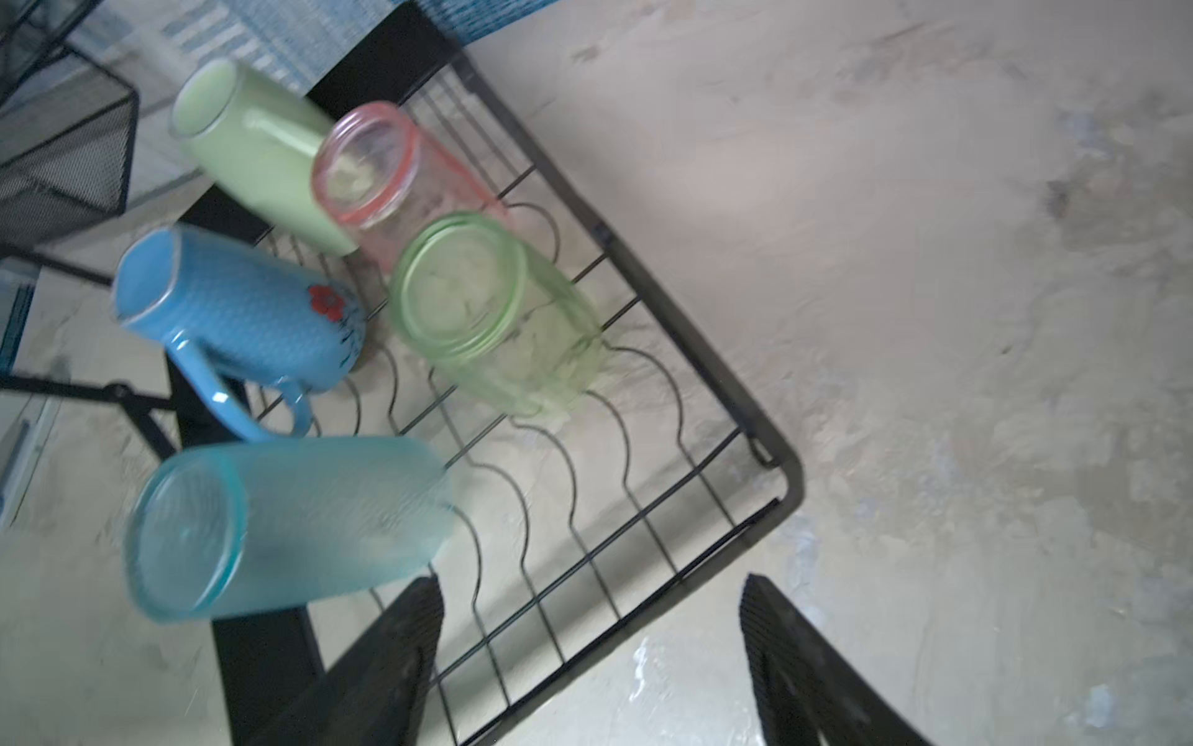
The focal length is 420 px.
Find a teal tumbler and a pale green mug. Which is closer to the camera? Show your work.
Teal tumbler: pixel (285, 523), depth ≈ 16.5 cm
Pale green mug: pixel (258, 148), depth ≈ 25.8 cm
Comparison: 16.5 < 25.8
Closer: teal tumbler
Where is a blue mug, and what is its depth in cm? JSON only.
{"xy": [245, 317], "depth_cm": 23.6}
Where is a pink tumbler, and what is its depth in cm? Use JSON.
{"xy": [388, 174], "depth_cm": 21.6}
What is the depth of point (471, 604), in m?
0.256
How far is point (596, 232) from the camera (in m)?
0.293
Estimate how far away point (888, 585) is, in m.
0.202
